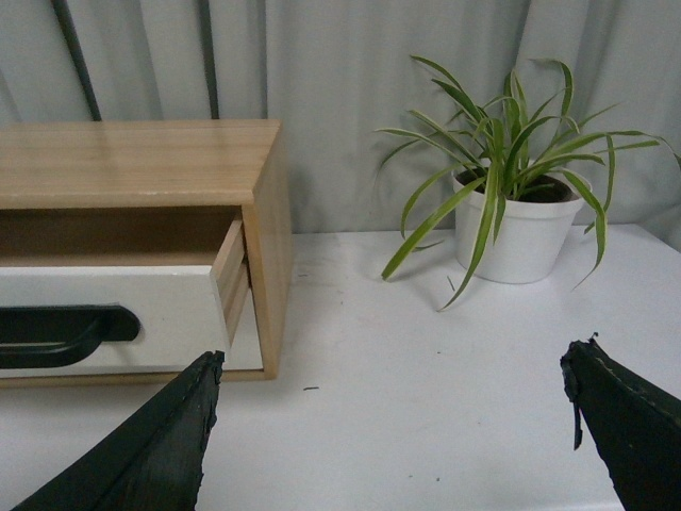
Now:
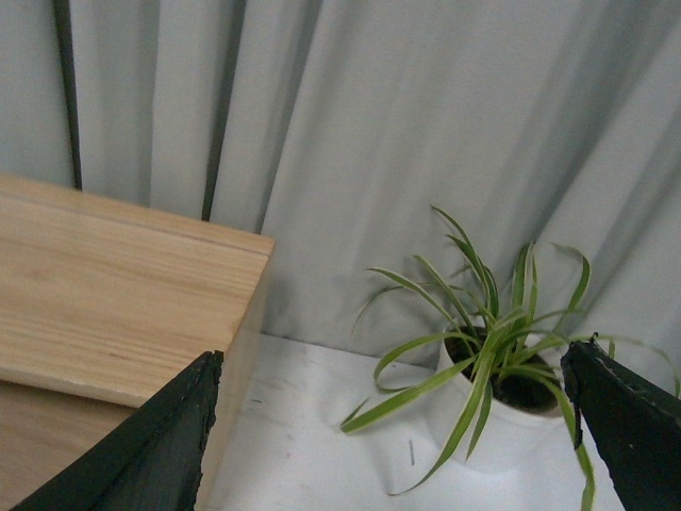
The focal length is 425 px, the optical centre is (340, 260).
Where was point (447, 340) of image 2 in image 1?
[457, 175]
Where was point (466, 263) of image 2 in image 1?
[458, 107]
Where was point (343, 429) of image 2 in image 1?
[384, 277]
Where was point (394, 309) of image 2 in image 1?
[404, 173]
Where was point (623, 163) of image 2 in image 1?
out of view
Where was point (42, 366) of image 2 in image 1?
[120, 190]
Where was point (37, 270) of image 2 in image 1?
[92, 157]
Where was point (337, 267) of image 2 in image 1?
[343, 144]
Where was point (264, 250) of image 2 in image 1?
[272, 125]
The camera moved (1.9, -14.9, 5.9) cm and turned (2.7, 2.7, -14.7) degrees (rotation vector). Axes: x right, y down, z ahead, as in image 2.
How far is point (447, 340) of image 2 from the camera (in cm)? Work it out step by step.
Same point in image 1: (457, 175)
Lens distortion: small
Corrected for the turn = (457, 175) rotated by (-2.7, -2.7, 14.7) degrees = (450, 226)
Shift in y = 226 - 340 = -114 px
Pixels from centre = 226 - 260 = -34 px
Depth = (focal length * move down - pixels from centre * move ahead) / shift = (425 * (-14.9) - (-34) * 5.9) / (-114) = (-6332.5 - (-200.6)) / (-114) = -6131.9 / (-114) = 53.8 cm
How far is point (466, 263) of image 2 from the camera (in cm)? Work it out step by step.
Same point in image 1: (458, 107)
Lens distortion: small
Corrected for the turn = (458, 107) rotated by (-2.7, -2.7, 14.7) degrees = (467, 162)
Shift in y = 162 - 263 = -101 px
Pixels from centre = 162 - 260 = -98 px
Depth = (focal length * move down - pixels from centre * move ahead) / shift = (425 * (-14.9) - (-98) * 5.9) / (-101) = (-6332.5 - (-578.2)) / (-101) = -5754.3 / (-101) = 57.0 cm
